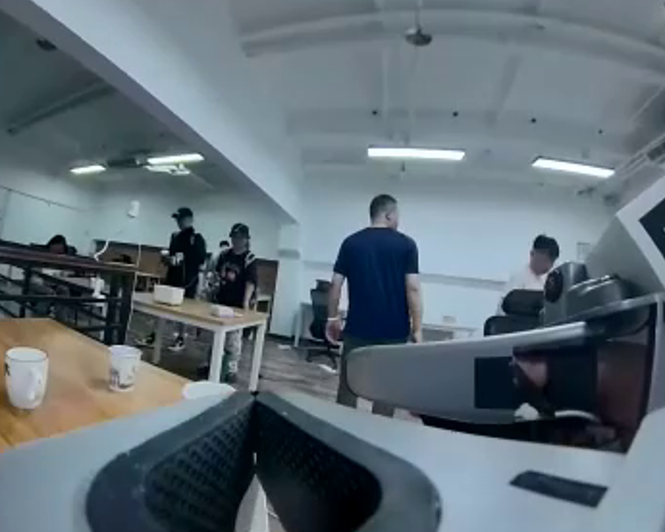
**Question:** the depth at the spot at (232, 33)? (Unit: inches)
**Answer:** 89.0 in

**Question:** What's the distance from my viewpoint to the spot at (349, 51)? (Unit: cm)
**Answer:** 268.5 cm

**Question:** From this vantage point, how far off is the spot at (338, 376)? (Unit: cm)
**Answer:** 348.7 cm

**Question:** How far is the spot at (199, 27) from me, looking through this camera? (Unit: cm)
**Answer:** 180.5 cm

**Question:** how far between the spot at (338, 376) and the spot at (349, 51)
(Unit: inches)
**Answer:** 144.6 in

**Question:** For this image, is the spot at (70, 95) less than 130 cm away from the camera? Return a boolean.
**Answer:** False

